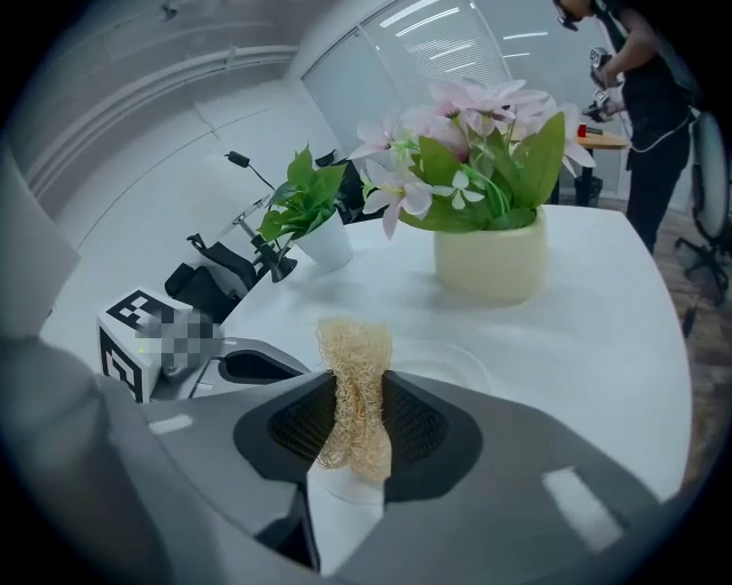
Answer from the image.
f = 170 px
[INFO] the flower pot at (x=493, y=263)/the spot at (x=420, y=358) closer to camera: The flower pot at (x=493, y=263)
[INFO] distance from camera to the spot at (x=408, y=445): 7 cm
[INFO] the spot at (x=510, y=366) depth from viewpoint: 11 cm
[INFO] the spot at (x=279, y=151) depth value: 161 cm
[INFO] the spot at (x=414, y=411) z-depth: 7 cm
